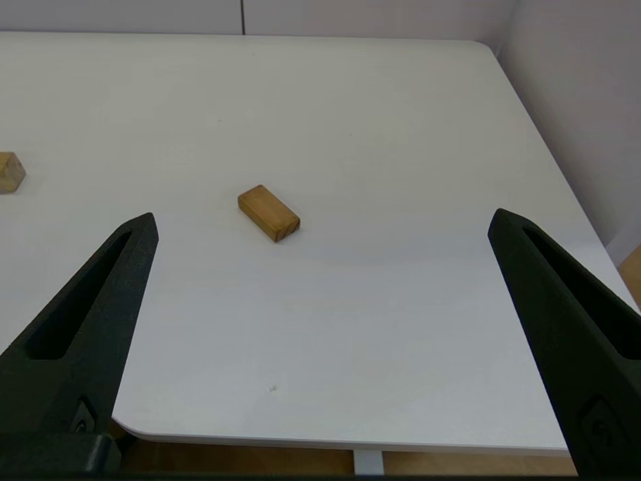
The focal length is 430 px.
pixel (x=529, y=288) depth (centimeters)	11
pixel (x=389, y=206) depth (centimeters)	44
pixel (x=143, y=430) depth (centimeters)	27
pixel (x=437, y=95) depth (centimeters)	59
